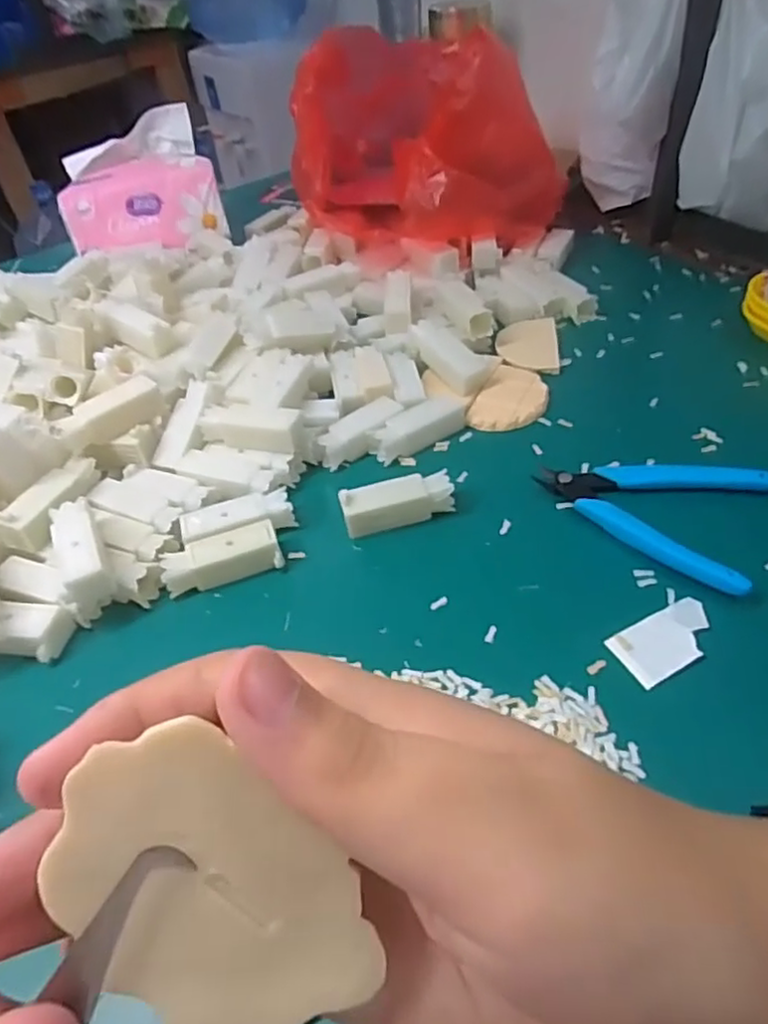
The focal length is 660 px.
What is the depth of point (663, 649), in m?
0.293
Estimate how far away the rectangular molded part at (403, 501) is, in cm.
36.6
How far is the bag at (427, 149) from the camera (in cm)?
58.2
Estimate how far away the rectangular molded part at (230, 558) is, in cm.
35.3
